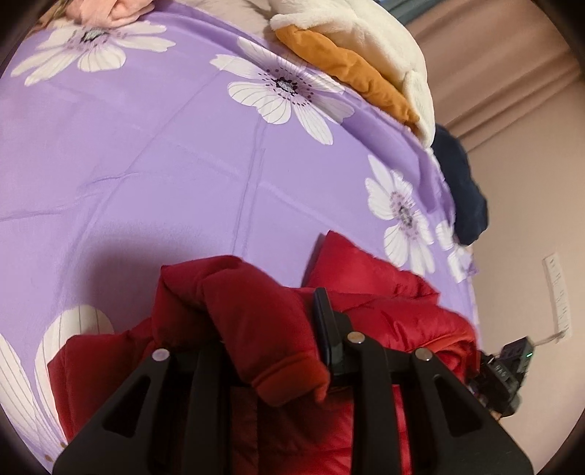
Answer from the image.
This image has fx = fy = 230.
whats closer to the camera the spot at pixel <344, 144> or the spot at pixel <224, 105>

the spot at pixel <224, 105>

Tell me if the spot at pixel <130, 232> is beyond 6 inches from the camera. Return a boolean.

false

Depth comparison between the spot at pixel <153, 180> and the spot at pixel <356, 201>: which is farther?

the spot at pixel <356, 201>

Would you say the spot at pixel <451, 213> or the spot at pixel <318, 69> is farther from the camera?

the spot at pixel <451, 213>

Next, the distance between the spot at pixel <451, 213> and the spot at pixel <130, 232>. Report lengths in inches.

roughly 25.3 inches

